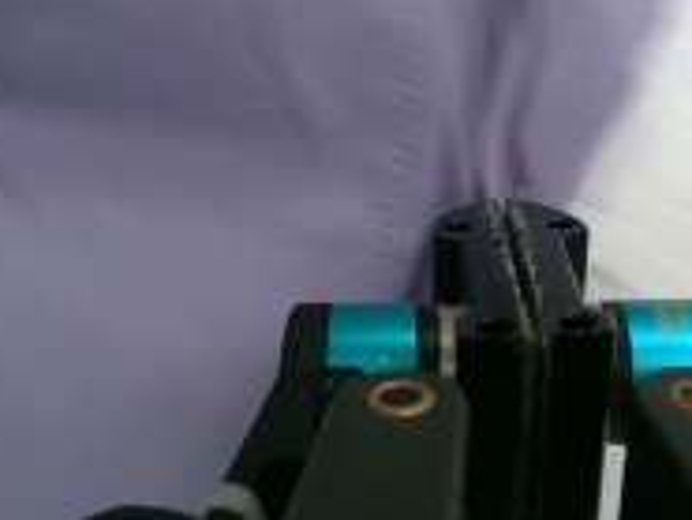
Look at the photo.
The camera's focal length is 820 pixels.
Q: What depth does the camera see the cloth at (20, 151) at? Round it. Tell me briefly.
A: 11 cm, roughly.
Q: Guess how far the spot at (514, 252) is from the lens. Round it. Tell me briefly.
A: Depth: 10 cm.
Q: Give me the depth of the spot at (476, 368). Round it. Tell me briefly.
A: Depth: 8 cm.
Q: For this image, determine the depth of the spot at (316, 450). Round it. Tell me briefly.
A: Maybe 7 cm.
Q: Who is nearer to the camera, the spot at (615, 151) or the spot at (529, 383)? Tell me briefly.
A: The spot at (529, 383) is the nearer one.
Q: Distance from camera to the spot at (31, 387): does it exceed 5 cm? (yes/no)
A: yes
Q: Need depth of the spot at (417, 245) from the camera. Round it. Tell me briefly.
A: 11 cm.
